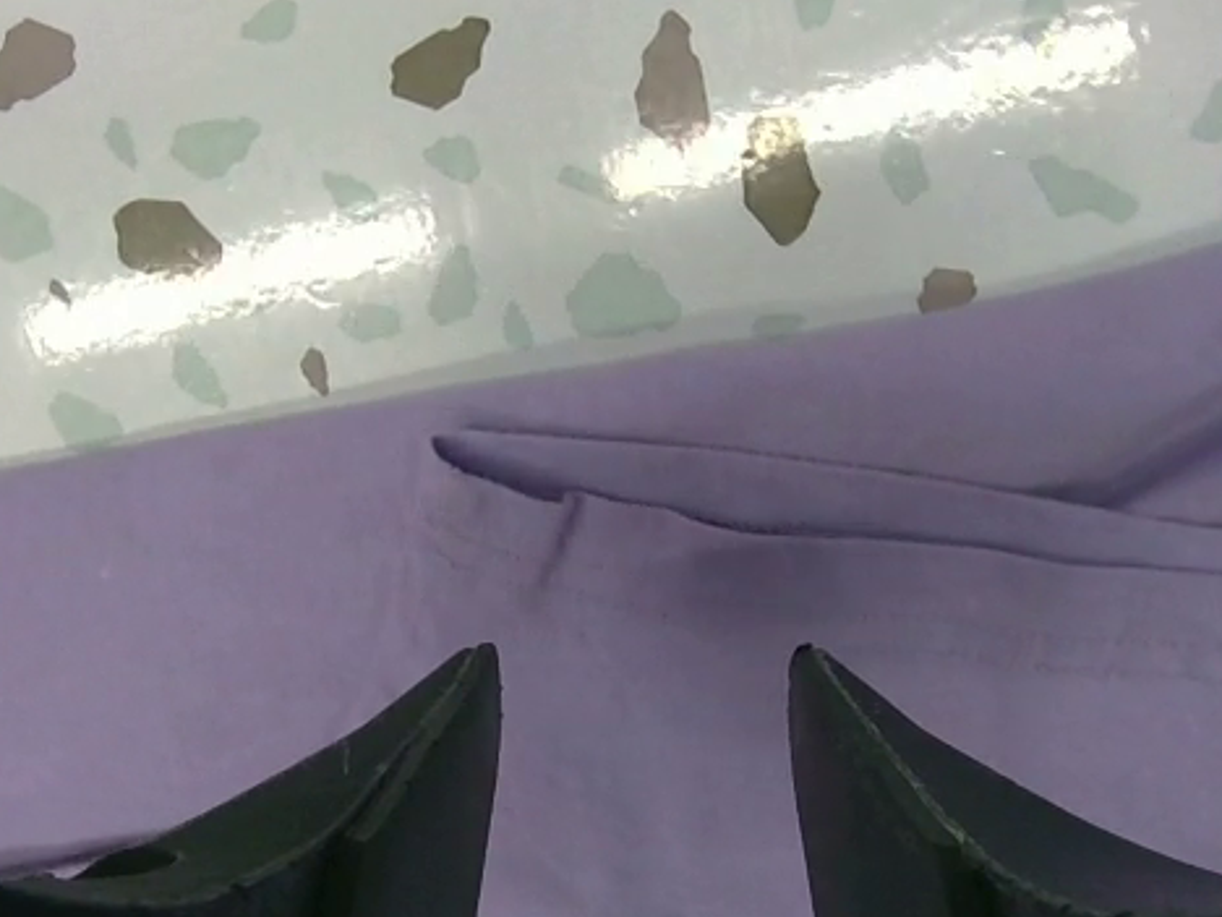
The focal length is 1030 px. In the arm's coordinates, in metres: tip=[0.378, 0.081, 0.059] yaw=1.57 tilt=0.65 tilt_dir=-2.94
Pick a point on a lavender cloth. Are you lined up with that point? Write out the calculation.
Lavender cloth: pixel (1090, 515)
Going straight down, the gripper lands at: (674, 604)
Error right in the picture ≈ 0.068 m
Error up in the picture ≈ 0.019 m
Picture right, in the arm's axes = (cos(yaw), sin(yaw)) = (cos(1.57), sin(1.57)) = (0.001, 1.000)
Picture up, in the arm's axes = (-sin(yaw), cos(yaw)) = (-1.000, 0.001)
Move = error right * picture right + error up * picture up = 0.068 * (0.001, 1.000) + 0.019 * (-1.000, 0.001) = (-0.019, 0.068) m
Goal = tip + move = (0.378, 0.081) + (-0.019, 0.068) = (0.359, 0.149) m
Length of the move = sqrt((-0.019)^2 + 0.068^2) = 0.071 m
Lined up (within 0.02 m)? 0.071 >= 0.02, so no
